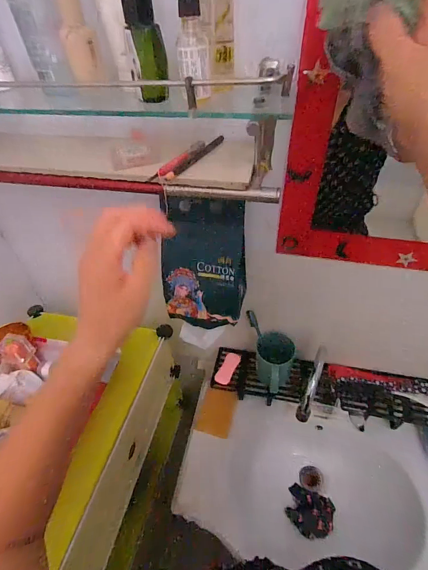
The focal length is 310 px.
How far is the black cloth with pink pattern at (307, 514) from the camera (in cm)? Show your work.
Edge pixels: (309, 489), (310, 539)
Real span ≈ 11.1 cm
Apparent span = √((310 - 309)² + (539 - 489)²) = 50 px
Depth = focal length · real span / apparent span = 310 · 11.1 / 50 = 68.8 cm
